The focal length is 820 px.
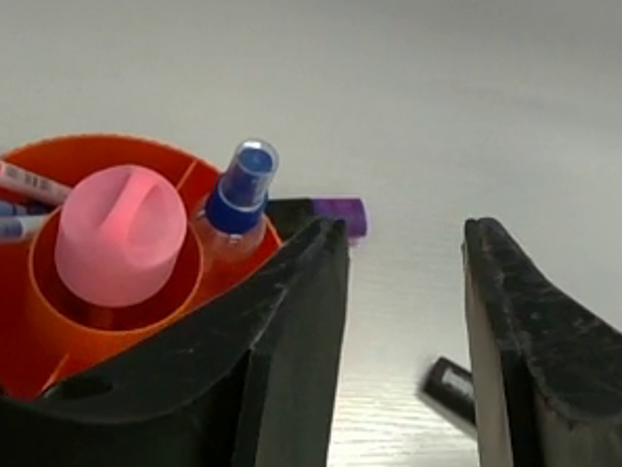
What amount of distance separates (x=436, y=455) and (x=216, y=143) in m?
0.221

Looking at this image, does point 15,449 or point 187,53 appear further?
point 187,53

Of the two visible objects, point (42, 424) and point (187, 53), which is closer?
point (42, 424)

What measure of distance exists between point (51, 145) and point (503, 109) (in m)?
0.340

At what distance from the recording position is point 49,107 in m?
0.486

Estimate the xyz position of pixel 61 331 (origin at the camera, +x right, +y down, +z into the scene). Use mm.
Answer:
(-84, 33, 301)

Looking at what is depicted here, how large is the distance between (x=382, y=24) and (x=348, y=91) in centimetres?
8.0

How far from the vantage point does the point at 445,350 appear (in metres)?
0.478

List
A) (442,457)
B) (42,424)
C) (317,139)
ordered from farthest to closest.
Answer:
(317,139), (442,457), (42,424)

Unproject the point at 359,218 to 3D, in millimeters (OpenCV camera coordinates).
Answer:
(29, -9, 493)

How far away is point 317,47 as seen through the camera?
1.877ft

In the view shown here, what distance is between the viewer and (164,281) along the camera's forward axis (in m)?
0.314

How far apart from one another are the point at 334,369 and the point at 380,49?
1.556 ft

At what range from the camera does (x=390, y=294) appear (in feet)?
1.598

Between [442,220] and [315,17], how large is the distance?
0.590 ft

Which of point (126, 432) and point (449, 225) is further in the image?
point (449, 225)

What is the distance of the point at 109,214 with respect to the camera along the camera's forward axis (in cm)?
28.7

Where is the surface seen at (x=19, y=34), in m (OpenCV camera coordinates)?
(-0.172, -0.120, 0.507)

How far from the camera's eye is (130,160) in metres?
0.384

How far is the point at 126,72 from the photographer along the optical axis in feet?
1.690

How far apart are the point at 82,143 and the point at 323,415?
273 mm

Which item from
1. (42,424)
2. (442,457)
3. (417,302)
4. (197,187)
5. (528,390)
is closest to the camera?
(42,424)

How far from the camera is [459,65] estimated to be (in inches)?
23.79
